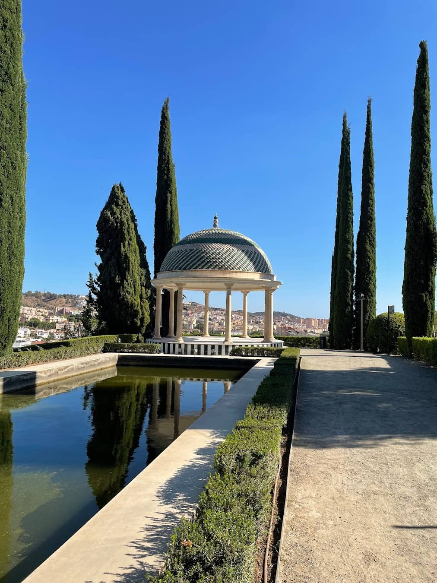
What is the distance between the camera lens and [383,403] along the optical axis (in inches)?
370

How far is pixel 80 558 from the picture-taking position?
11.1 feet

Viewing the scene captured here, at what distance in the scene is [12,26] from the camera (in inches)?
604

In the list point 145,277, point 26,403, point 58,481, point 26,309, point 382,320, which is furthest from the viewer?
point 26,309

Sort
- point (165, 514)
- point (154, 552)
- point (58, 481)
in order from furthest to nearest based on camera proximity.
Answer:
point (58, 481) > point (165, 514) > point (154, 552)

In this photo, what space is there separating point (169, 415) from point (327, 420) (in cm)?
381

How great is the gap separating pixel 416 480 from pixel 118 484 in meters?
3.93

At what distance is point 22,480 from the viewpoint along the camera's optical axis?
237 inches

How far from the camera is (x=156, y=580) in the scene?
247cm

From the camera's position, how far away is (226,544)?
278 cm

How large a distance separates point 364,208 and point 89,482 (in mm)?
25120

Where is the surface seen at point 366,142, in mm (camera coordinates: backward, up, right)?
(-27578, 9670, 9614)

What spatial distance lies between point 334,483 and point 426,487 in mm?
1072

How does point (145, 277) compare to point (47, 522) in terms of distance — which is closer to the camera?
point (47, 522)

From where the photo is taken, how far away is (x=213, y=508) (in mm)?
3342

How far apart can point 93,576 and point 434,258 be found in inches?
765

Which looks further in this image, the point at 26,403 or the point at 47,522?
the point at 26,403

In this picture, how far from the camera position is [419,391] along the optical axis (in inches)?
428

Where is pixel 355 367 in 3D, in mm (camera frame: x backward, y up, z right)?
(-15750, -2821, 5059)

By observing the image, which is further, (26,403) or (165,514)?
(26,403)

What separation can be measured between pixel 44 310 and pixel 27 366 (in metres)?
67.6

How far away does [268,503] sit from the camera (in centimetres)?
387

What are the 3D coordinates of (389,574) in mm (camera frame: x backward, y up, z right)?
(-3416, -2269, 1371)
